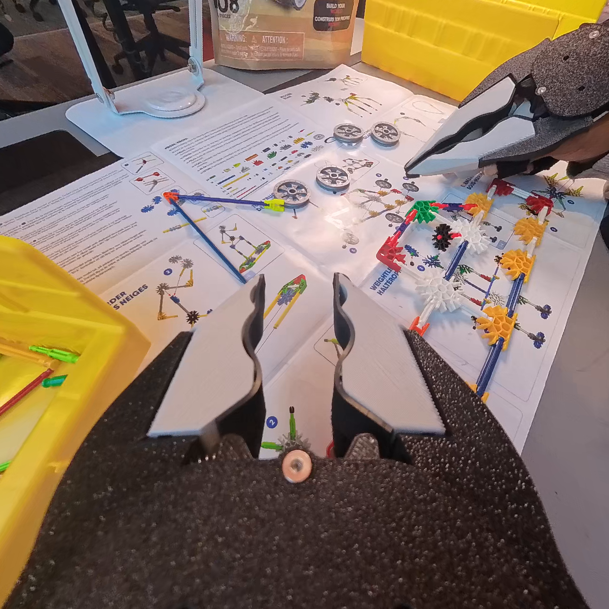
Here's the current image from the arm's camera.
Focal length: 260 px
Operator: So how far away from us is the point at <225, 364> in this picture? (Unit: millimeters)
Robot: Close to 80mm.
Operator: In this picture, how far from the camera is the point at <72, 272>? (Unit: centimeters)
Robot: The depth is 20.3cm.
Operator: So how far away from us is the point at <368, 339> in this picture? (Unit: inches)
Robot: It's roughly 3.6in from the lens.
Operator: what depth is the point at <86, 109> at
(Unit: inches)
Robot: About 13.0in.
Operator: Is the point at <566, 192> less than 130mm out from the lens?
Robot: No.
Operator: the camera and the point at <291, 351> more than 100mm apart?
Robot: Yes.
